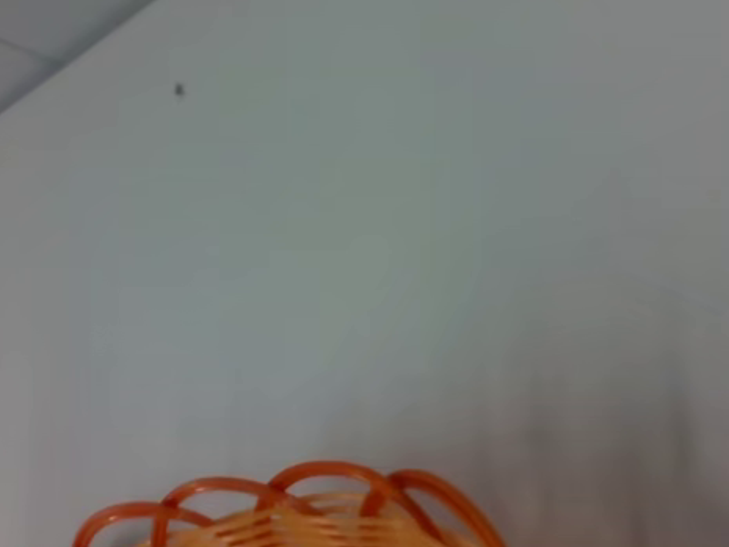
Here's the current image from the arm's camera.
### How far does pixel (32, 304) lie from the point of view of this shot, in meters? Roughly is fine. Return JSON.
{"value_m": 0.47}

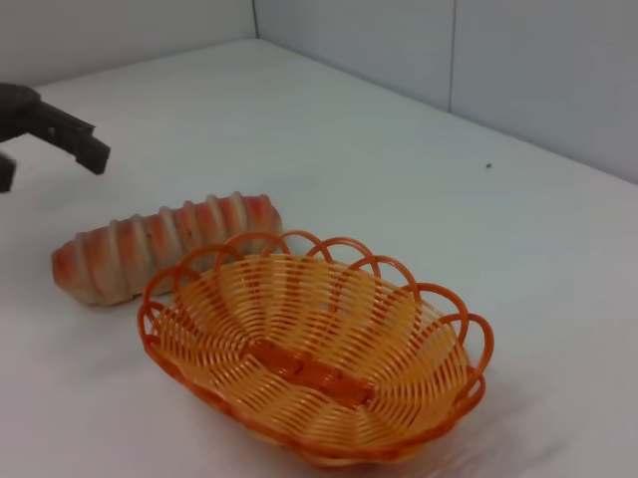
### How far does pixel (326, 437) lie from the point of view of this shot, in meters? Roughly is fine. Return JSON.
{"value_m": 0.27}

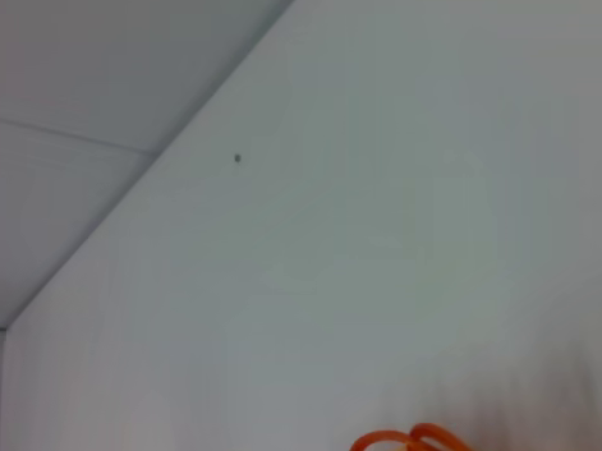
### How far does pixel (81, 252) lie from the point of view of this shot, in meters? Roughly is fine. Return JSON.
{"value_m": 0.68}

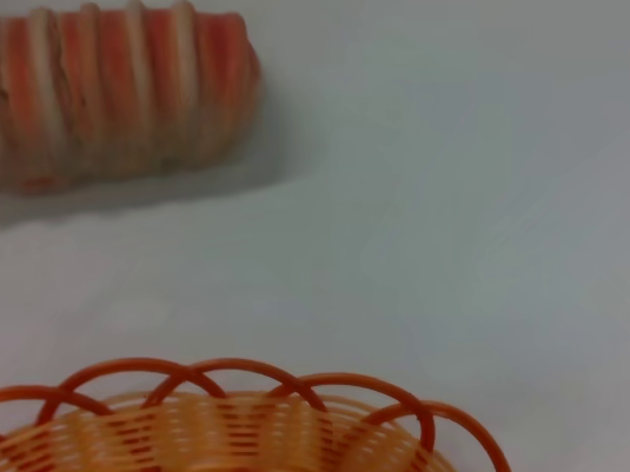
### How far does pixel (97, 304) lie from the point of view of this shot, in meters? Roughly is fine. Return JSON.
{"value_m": 0.25}

